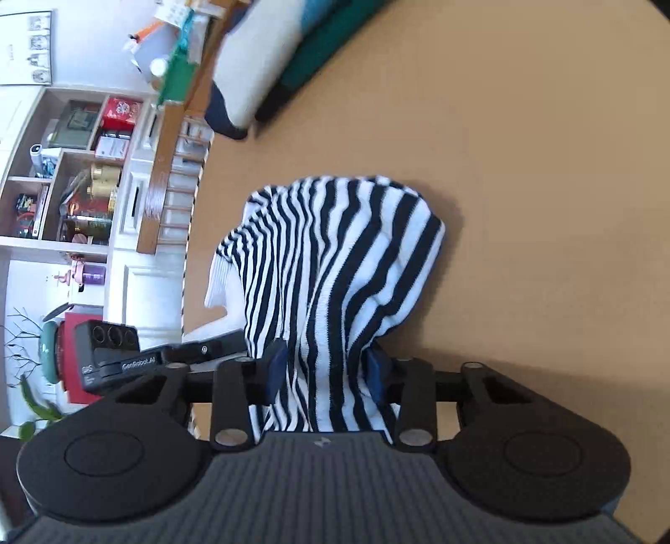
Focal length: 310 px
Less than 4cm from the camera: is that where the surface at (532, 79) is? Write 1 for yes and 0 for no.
0
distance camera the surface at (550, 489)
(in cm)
About 3.5cm.
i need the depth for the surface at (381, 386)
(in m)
About 0.091m.
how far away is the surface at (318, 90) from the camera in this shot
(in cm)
About 23.4cm.
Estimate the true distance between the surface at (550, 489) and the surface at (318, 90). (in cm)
About 28.3cm.
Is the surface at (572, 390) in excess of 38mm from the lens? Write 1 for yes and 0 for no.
1
